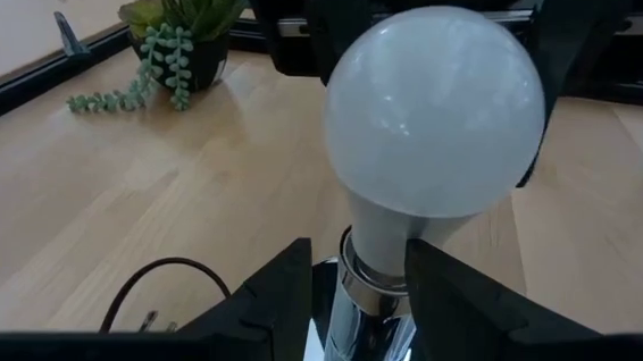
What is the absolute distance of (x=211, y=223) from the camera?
0.829 feet

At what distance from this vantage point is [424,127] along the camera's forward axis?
78 mm

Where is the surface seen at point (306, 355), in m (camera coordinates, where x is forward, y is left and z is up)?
(0.174, 0.007, -0.084)

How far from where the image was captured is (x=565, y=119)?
37.8 cm

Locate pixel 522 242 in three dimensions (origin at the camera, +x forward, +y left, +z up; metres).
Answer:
(0.247, -0.136, -0.042)

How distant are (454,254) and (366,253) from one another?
14.3 cm

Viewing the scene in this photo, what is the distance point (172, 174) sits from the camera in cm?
29.3

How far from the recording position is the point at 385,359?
0.15m

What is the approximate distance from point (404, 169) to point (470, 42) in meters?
0.03

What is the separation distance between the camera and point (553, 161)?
1.054ft

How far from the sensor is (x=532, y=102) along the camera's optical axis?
0.08 m

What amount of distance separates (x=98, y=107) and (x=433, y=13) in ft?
1.22

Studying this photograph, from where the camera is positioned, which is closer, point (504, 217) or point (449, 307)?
point (449, 307)

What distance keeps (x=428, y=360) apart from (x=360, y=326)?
0.06 meters

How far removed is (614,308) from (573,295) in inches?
0.81

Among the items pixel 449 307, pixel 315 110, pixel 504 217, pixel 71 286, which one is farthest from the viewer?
pixel 315 110

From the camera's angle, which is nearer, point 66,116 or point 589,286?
point 589,286

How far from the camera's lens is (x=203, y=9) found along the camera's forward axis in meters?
0.34

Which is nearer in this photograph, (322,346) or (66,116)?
(322,346)

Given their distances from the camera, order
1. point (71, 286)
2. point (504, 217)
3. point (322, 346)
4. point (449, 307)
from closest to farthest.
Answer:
point (449, 307), point (322, 346), point (71, 286), point (504, 217)

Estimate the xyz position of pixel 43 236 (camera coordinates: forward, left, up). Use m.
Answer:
(0.239, 0.182, -0.037)

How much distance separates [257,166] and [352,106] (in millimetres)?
229

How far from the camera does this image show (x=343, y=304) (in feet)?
0.47
